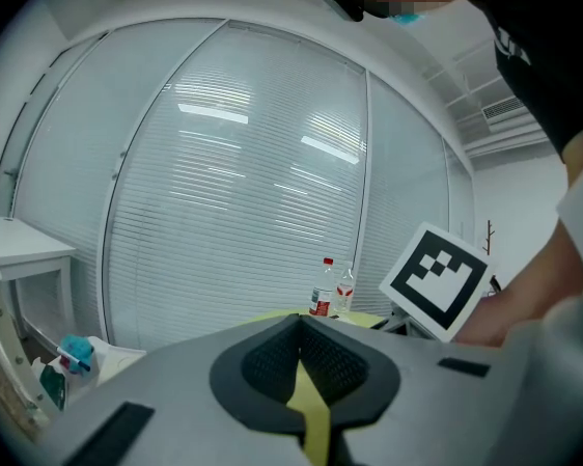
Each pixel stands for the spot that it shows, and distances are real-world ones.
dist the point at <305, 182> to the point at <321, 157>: 159 mm.
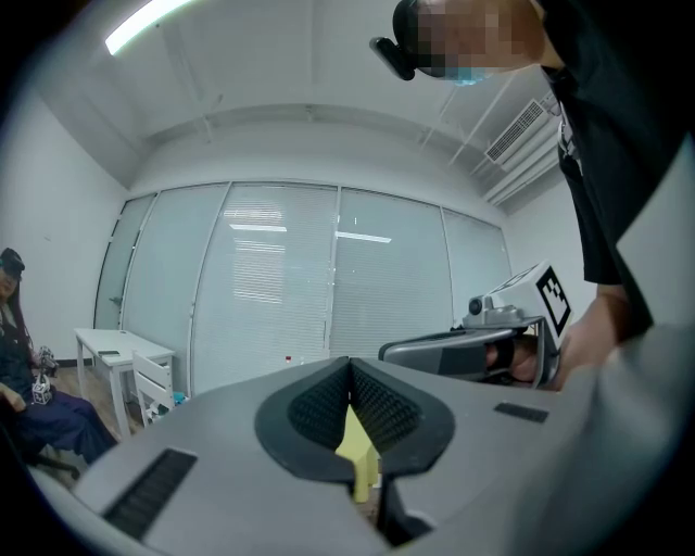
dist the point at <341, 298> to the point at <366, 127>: 2325 mm.
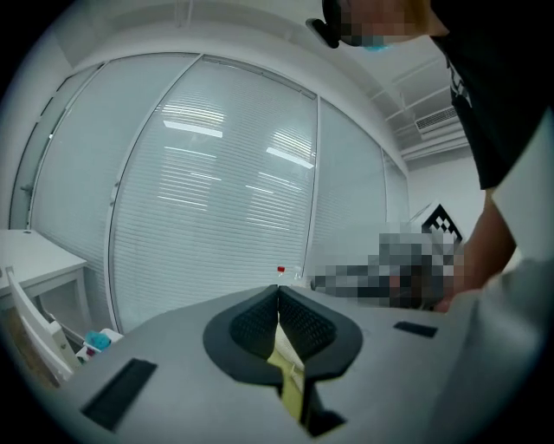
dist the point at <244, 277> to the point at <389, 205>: 1754 mm.
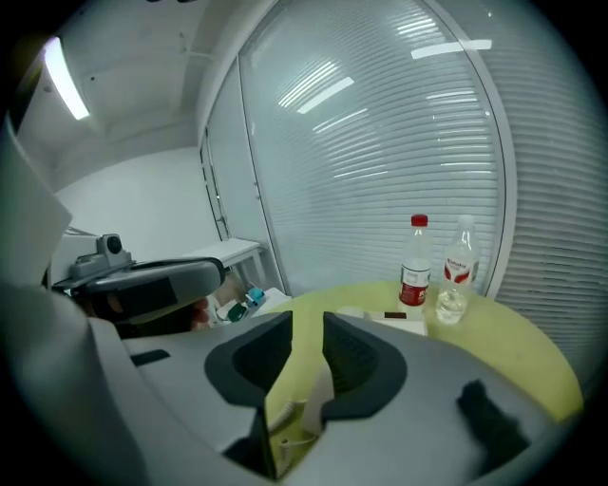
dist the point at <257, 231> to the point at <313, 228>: 595 mm.
